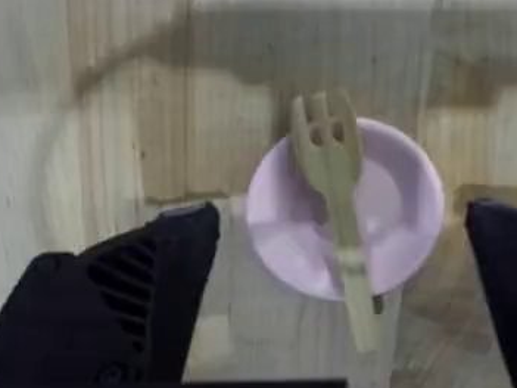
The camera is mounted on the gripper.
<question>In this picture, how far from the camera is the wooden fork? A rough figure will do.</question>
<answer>202 mm</answer>
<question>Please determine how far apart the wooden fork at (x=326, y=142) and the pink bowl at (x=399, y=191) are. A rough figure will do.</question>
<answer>41 mm</answer>
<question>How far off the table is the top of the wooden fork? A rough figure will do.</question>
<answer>19 mm</answer>
